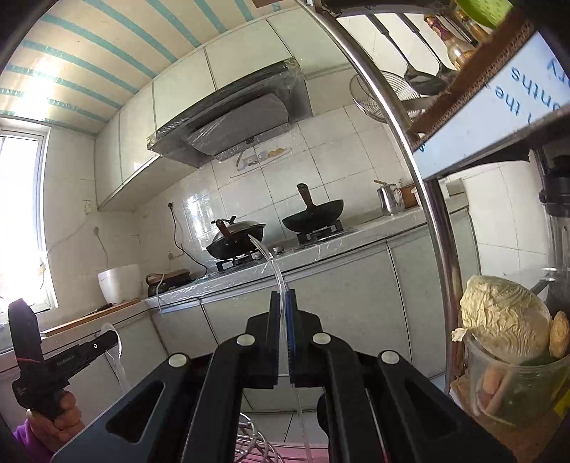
The estimated depth of point (428, 362) from the camera is 67.5 cm.
In this image, the depth of point (209, 68) is roughly 94.8 cm.
The camera is separated from point (293, 324) by 9.5 cm.
